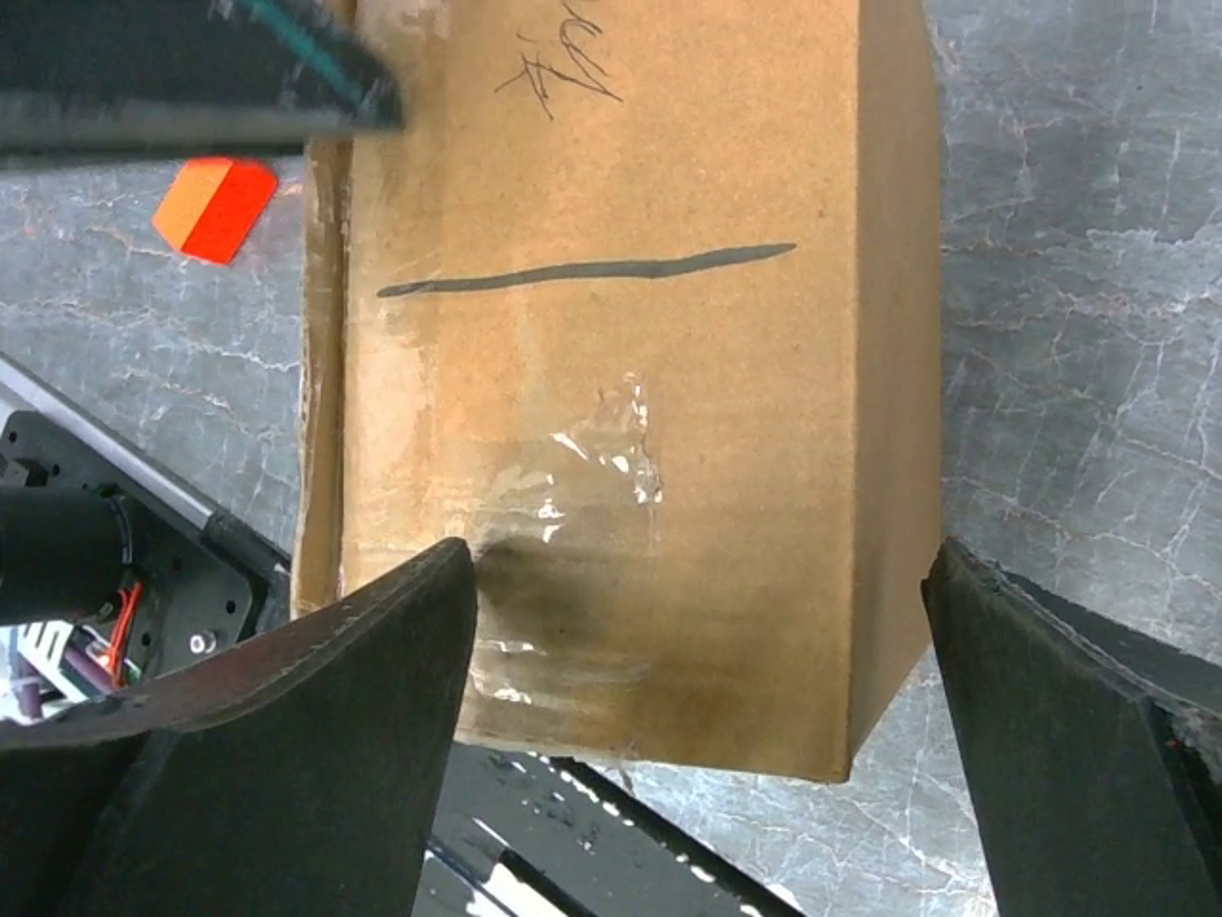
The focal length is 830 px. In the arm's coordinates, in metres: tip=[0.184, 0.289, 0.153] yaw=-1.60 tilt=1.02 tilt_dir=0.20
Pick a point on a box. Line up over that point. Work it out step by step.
Box: at (623, 262)
Spot straight below the gripper: (703, 553)
Gap right in the image: about -0.008 m
Gap up in the image: about 0.050 m
Image right, in the arm's axes = (cos(yaw), sin(yaw)) = (cos(-1.60), sin(-1.60)) = (-0.029, -1.000)
Image up, in the arm's axes = (-sin(yaw), cos(yaw)) = (1.000, -0.029)
Move = gap right * image right + gap up * image up = -0.008 * (-0.029, -1.000) + 0.050 * (1.000, -0.029) = (0.050, 0.007) m
Target = tip + move = (0.184, 0.289) + (0.050, 0.007) = (0.234, 0.296) m
Length of the move = sqrt(0.050^2 + 0.007^2) = 0.050 m
Lined up before moving (within 0.02 m)? 0.050 >= 0.02, so no
